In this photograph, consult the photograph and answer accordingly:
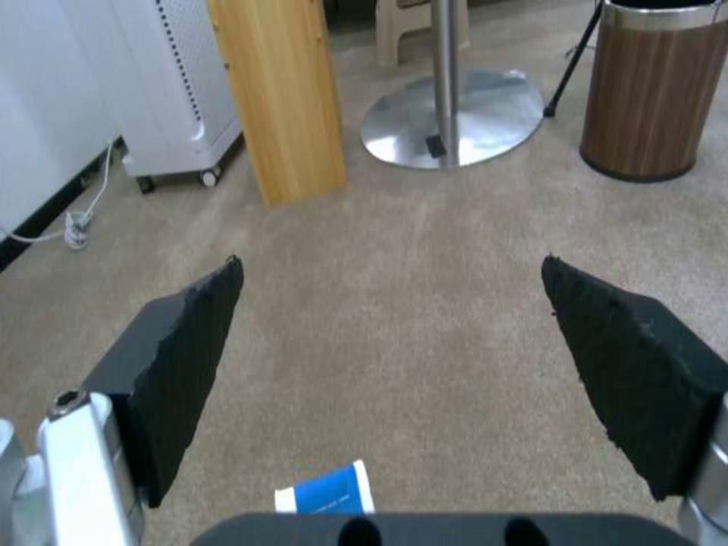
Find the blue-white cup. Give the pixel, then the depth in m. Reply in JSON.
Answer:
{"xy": [326, 489], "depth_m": 0.427}

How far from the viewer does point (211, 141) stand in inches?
42.93

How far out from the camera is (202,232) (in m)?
0.97

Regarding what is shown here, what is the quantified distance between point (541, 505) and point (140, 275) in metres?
0.92

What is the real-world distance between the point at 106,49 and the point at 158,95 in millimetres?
146

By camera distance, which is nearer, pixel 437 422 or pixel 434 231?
pixel 437 422

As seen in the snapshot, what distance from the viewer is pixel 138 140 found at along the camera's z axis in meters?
1.09

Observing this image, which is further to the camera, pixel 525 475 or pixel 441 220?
pixel 441 220

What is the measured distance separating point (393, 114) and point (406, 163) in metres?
0.27

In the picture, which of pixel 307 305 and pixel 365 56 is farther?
pixel 365 56

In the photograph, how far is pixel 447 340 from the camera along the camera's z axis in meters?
0.60

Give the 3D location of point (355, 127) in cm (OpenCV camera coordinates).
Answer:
(-3.1, -34.6, 119.6)

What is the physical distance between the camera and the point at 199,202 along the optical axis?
107.9 centimetres

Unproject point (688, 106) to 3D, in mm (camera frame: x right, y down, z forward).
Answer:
(610, -229, 682)

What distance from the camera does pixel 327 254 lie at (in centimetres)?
81.2

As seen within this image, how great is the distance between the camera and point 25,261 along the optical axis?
105.7 cm

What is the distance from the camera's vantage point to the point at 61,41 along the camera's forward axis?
124.1 centimetres

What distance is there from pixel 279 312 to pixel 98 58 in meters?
0.78
